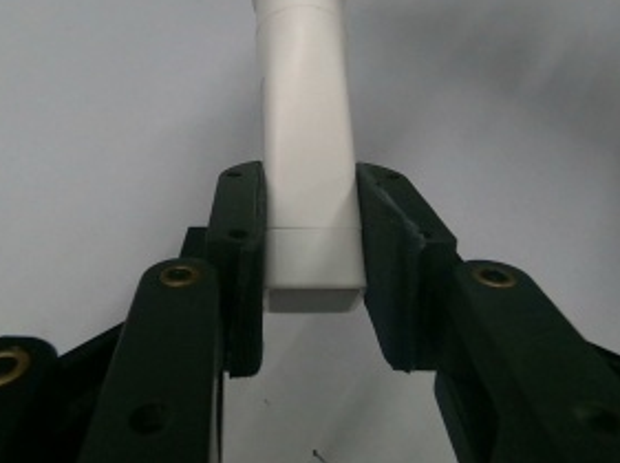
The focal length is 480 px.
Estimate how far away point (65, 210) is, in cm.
15.6
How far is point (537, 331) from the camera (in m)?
0.061
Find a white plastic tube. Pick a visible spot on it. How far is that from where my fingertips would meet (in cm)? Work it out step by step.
Where the fingertips would meet: pixel (316, 232), depth ≈ 11.4 cm
White plastic tube: pixel (305, 146), depth ≈ 10.0 cm
Ahead = object depth − fingertip depth = 10.0 − 11.4 = -1.4 cm
Right of the fingertips ≈ -0.3 cm
Down from the fingertips ≈ -1.9 cm
Straight-line distance = √(ahead² + right² + down²) = √((-1.4)² + (-0.3)² + (-1.9)²) = 2.4 cm
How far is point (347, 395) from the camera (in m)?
0.134
